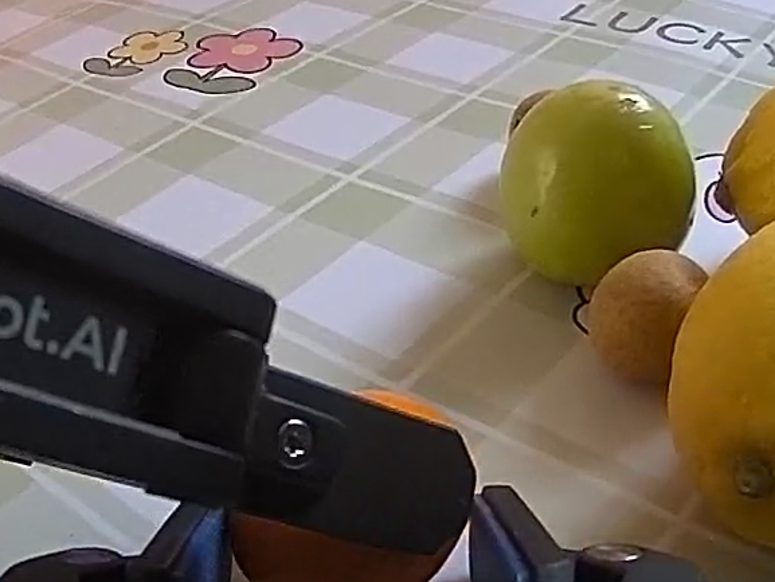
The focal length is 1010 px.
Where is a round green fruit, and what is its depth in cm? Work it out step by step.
Position in the image: (601, 168)
Endpoints: (503, 219), (684, 138)
Size in the image = sqrt((684 - 503)^2 + (219 - 138)^2) = 198 px
True size ≈ 4.4 cm
Depth = focal length * true size / size in the image = 1010 * 4.4 / 198 = 22.4 cm
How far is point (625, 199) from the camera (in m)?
0.207
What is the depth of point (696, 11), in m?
0.365
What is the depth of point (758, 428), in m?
0.137
